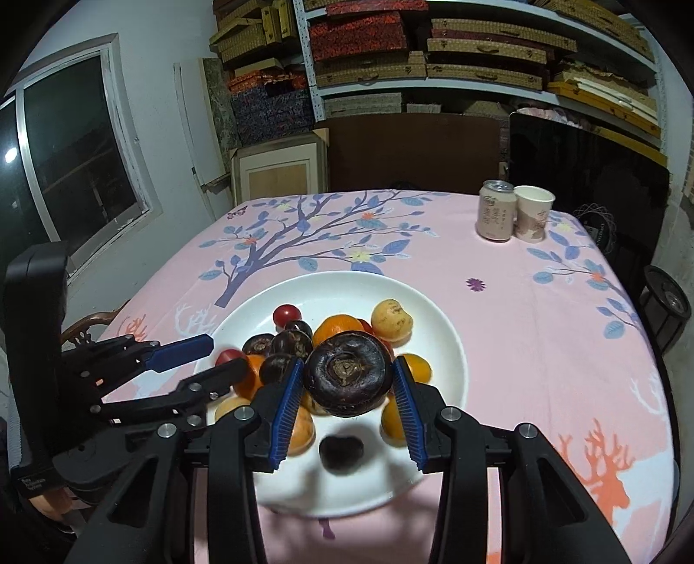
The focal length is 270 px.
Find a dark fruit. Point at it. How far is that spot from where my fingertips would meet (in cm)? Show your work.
Where the fingertips would meet: at (351, 369), depth ~ 12.9 cm
Dark fruit: at (348, 372), depth ~ 11.8 cm
Forward = object depth - fingertip depth = 11.8 - 12.9 = -1.1 cm
Right of the fingertips ~ -0.2 cm
Down from the fingertips ~ -0.2 cm
Straight-line distance = sqrt(forward**2 + right**2 + down**2) = sqrt((-1.1)**2 + (-0.2)**2 + (-0.2)**2) = 1.1 cm
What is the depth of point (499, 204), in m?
0.350
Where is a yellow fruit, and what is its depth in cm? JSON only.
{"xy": [420, 368], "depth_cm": 20.5}
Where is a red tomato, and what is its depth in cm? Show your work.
Location: (287, 312)
Edges: (273, 320), (298, 309)
Size in the image = sqrt((298 - 273)**2 + (320 - 309)**2) = 27 px
True size ~ 3.0 cm
Distance = focal length * true size / size in the image = 270 * 3.0 / 27 = 30.0 cm
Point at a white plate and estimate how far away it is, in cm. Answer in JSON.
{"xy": [302, 488], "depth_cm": 16.6}
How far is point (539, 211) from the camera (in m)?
0.330
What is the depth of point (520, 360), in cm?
22.9
